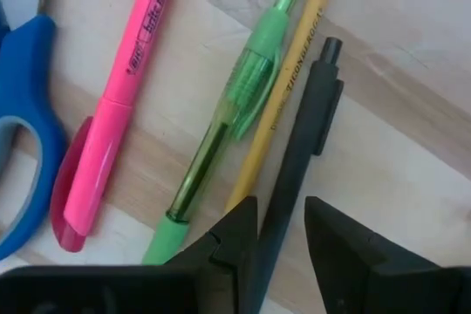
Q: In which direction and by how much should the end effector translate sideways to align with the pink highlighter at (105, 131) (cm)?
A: 6.6 cm to the left.
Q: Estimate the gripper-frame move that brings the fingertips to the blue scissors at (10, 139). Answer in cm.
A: 10.8 cm to the left; 2.4 cm up; 1.1 cm forward.
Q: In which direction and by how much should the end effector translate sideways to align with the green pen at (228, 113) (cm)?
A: 2.1 cm to the left.
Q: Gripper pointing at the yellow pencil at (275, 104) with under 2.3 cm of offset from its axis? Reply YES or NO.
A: NO.
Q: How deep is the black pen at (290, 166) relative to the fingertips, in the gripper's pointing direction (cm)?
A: 0.8 cm.
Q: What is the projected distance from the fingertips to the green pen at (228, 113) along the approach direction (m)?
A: 0.012 m.
